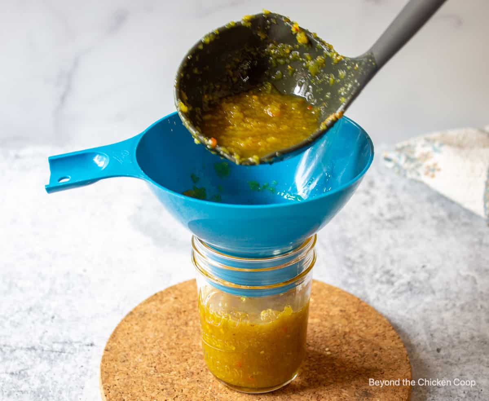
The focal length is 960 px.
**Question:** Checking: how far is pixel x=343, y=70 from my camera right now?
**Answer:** 528 mm.

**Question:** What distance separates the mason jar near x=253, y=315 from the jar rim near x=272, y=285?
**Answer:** 21 mm.

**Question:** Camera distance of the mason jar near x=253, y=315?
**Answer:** 553 mm.

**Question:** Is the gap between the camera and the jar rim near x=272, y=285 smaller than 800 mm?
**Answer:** Yes.

